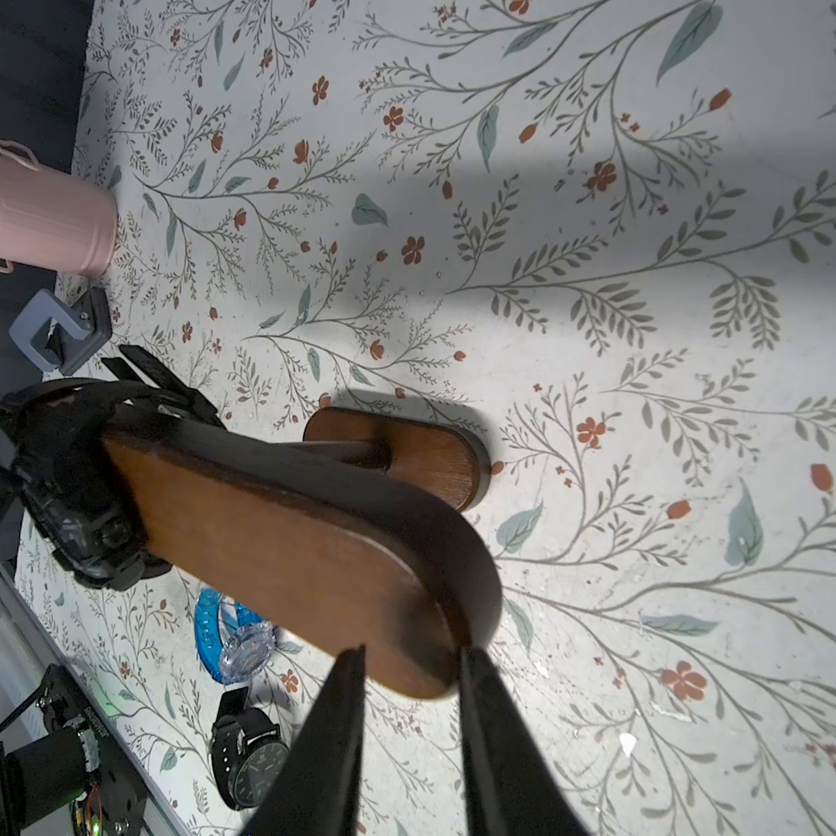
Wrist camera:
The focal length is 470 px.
**With 170 mm more along my pointing direction, would I still be short of the black watch at pixel (248, 753)? Yes or no?**
no

**Is the gripper to the left of the black watch at pixel (248, 753) in the image? Yes or no?**
no

